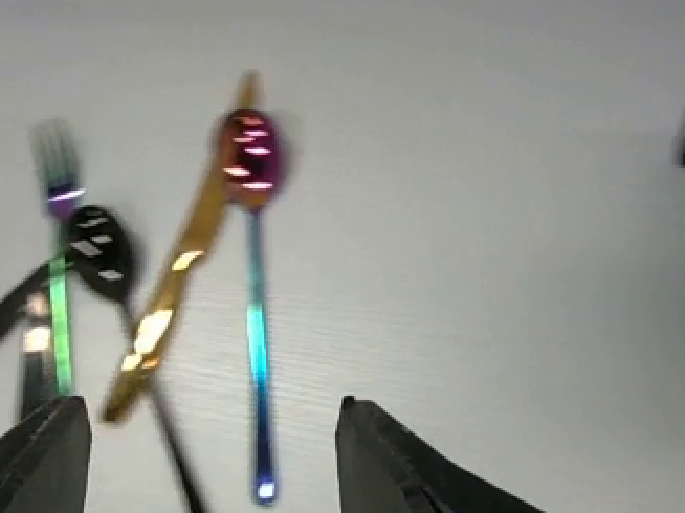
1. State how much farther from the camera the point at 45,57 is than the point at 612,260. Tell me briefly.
Approximately 12 cm.
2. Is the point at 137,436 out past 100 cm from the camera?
no
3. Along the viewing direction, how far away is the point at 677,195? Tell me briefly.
Roughly 41 cm.
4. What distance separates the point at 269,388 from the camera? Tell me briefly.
Somewhere near 41 cm.
